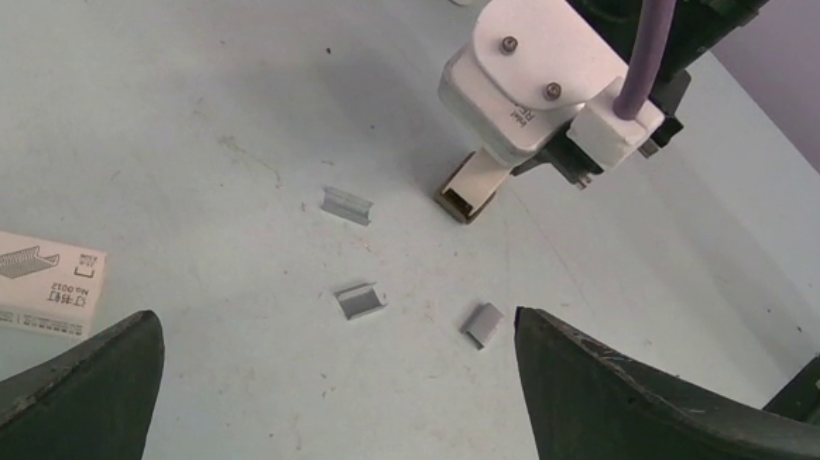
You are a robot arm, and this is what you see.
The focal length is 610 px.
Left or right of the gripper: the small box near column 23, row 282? Left.
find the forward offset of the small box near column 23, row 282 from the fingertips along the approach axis 5.3 centimetres.
